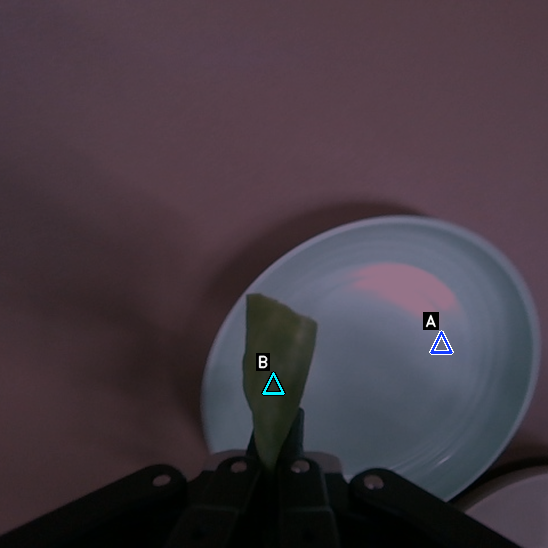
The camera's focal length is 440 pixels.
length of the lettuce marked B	48 millimetres.
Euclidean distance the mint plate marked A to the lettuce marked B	158 millimetres.
